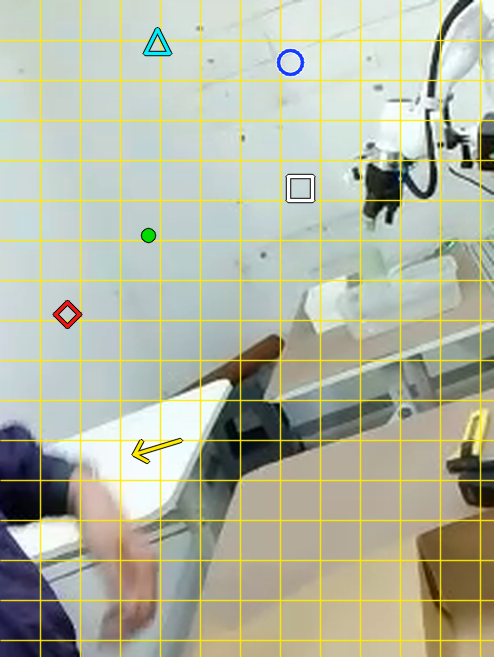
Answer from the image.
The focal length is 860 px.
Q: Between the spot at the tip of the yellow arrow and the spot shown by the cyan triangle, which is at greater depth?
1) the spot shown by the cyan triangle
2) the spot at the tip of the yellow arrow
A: 1
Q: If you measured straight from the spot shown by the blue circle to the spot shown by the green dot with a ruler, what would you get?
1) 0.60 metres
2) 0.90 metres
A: 2
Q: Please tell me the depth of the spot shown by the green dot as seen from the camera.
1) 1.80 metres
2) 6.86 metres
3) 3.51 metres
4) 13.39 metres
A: 3
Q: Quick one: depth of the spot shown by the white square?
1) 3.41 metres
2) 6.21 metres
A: 1
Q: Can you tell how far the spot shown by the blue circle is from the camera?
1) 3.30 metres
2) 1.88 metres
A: 1
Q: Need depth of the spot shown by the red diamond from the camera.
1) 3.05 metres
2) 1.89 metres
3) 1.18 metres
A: 1
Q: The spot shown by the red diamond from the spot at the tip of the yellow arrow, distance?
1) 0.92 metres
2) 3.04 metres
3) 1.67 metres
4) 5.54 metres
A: 3
